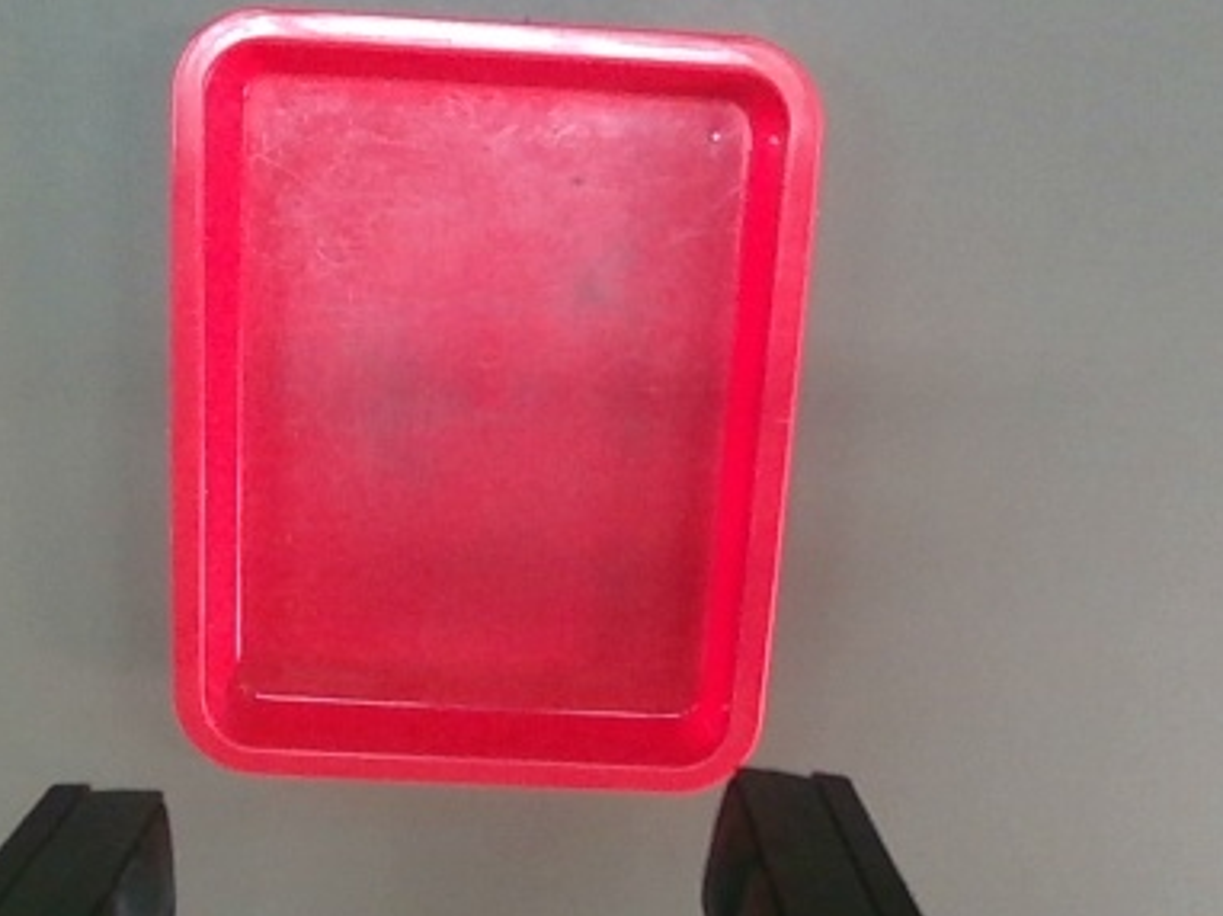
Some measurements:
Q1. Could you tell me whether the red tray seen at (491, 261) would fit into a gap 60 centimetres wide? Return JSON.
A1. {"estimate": true}

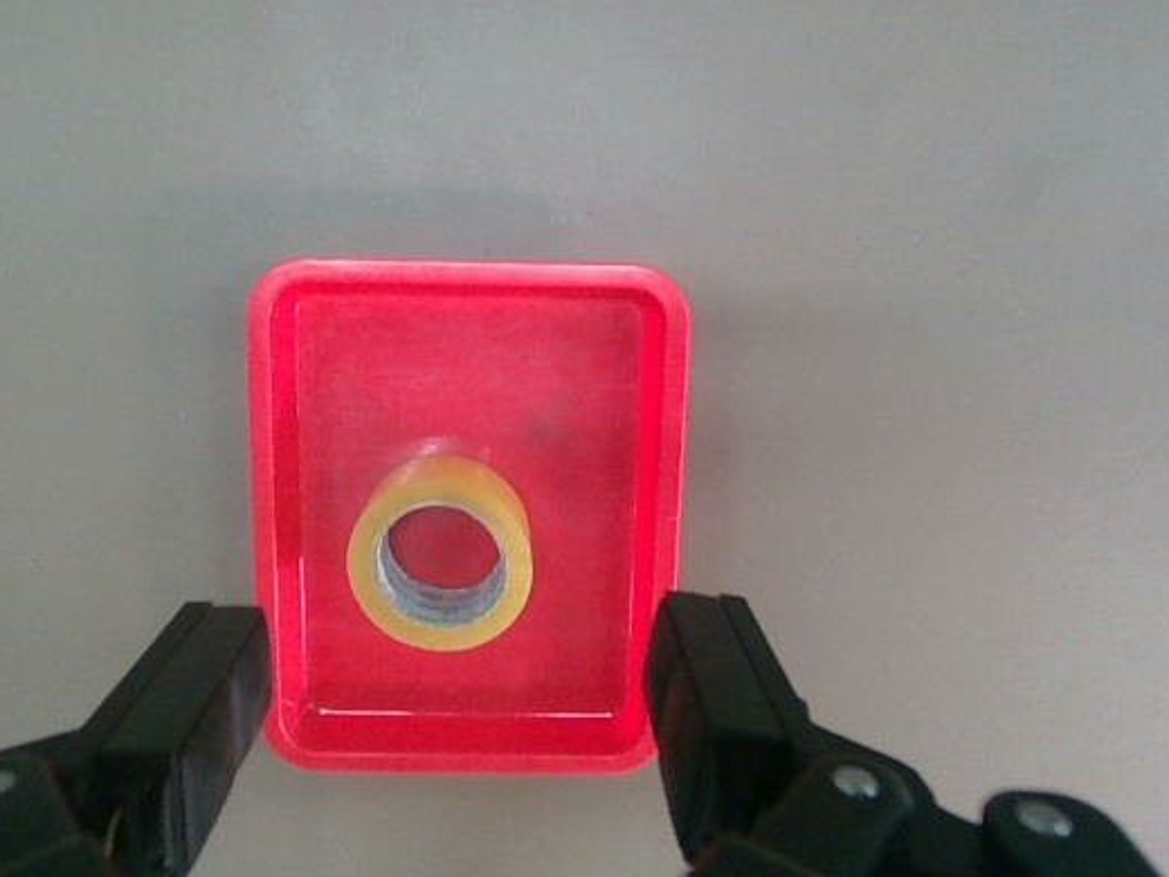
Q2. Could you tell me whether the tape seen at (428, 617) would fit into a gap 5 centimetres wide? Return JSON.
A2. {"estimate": false}

